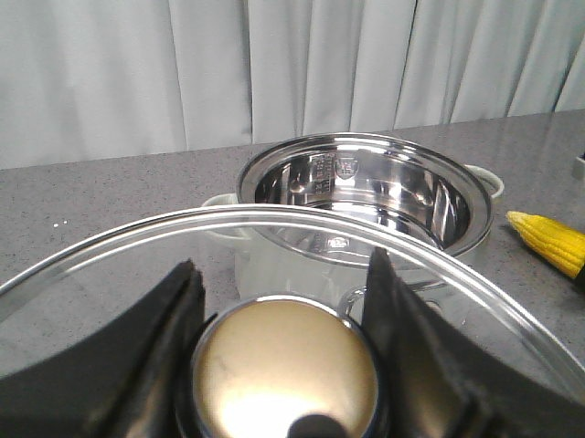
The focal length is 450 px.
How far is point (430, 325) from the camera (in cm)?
8.9
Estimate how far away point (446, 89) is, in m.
0.873
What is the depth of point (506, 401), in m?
0.067
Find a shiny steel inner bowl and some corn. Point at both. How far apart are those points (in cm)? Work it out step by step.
Shiny steel inner bowl: at (382, 180), depth ≈ 52.1 cm
Corn: at (555, 241), depth ≈ 52.3 cm
Difference across the image ≈ 21.2 cm
Depth difference = 52.3 − 52.1 = 0.2 cm
Straight-line distance = √(difference across the image² + depth difference²) = √(21.2² + 0.2²) = 21.2 cm
